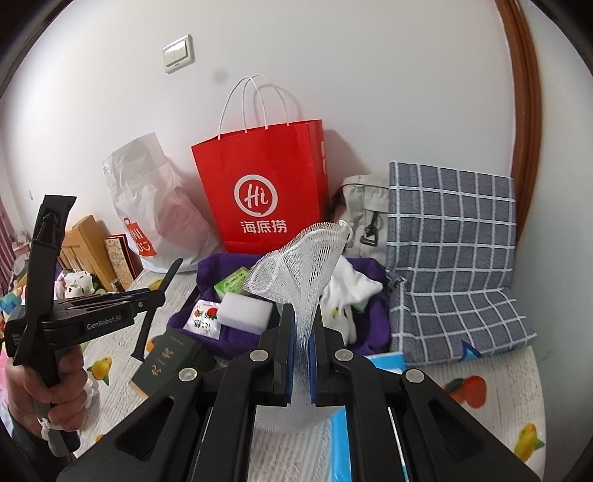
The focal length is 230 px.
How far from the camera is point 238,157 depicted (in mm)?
362

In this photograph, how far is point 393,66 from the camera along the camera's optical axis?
0.31m

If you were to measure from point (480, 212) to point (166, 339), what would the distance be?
54.0 cm

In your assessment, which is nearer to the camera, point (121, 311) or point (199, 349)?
point (121, 311)

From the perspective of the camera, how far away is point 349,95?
0.37 meters

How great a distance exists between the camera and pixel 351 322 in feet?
0.98

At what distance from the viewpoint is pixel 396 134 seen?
15.68 inches

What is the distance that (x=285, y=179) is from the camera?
14.76 inches

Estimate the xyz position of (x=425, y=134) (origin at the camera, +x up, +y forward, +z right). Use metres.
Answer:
(0.248, 0.383, 0.261)

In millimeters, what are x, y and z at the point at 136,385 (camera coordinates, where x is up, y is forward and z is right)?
(-182, 212, -228)

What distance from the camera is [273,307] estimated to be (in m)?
0.35

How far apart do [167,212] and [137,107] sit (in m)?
0.38

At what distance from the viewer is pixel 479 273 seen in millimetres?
312

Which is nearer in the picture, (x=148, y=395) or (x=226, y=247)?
(x=148, y=395)

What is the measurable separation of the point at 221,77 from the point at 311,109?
0.22 m

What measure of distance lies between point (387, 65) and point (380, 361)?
50.6 centimetres

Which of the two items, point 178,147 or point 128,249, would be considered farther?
point 128,249

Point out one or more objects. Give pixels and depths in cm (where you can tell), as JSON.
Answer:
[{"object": "white sponge block", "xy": [245, 310], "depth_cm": 33.9}, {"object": "white mesh bag", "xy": [297, 260]}, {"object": "dark green box", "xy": [167, 360], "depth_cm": 24.8}]
